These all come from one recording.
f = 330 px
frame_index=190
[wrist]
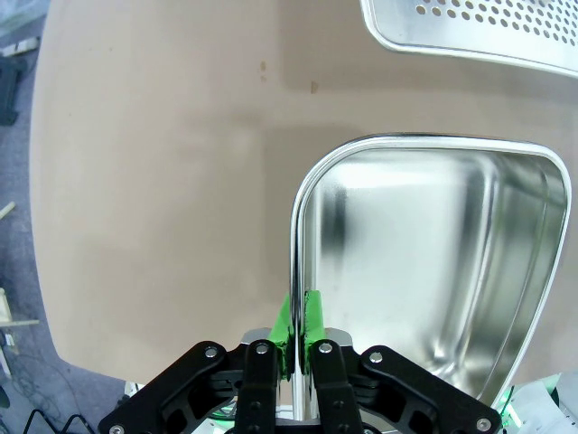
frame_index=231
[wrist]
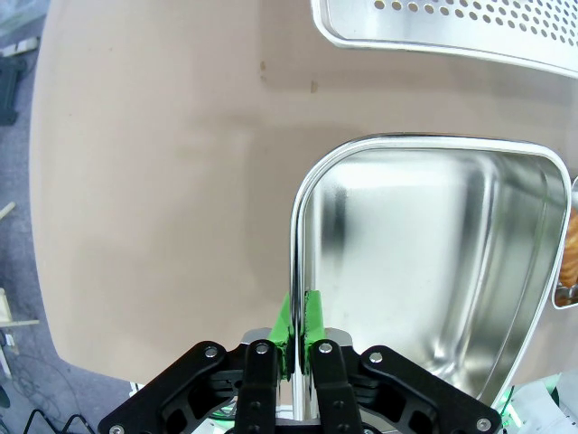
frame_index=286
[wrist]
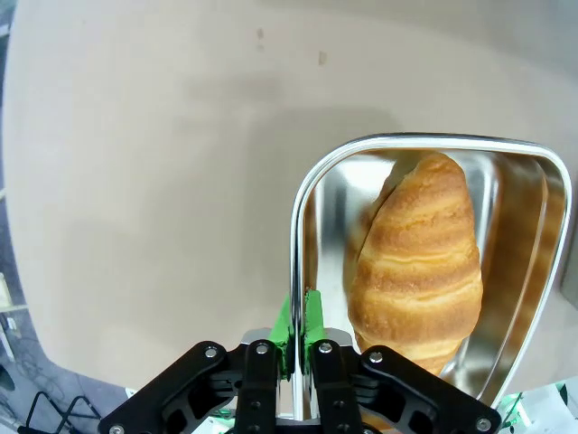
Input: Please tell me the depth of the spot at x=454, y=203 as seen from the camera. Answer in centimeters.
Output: 14.6 centimetres
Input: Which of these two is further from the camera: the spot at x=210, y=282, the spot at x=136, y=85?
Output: The spot at x=210, y=282
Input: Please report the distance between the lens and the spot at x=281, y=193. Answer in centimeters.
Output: 29.2 centimetres
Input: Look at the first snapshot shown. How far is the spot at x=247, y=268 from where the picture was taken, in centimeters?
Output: 36.6 centimetres
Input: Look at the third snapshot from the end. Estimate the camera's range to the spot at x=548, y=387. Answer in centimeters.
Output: 56.8 centimetres
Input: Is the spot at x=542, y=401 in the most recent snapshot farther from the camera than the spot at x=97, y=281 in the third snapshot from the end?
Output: Yes
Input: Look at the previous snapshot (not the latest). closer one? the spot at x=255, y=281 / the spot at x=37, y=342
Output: The spot at x=255, y=281
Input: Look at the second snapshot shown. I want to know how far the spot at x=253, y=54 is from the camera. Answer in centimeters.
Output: 31.7 centimetres
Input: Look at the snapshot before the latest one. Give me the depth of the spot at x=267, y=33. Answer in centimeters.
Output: 31.2 centimetres
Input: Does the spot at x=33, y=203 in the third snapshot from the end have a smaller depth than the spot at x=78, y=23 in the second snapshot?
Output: No
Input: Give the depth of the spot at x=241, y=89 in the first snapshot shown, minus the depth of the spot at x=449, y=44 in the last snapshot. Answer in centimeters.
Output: 7.7 centimetres
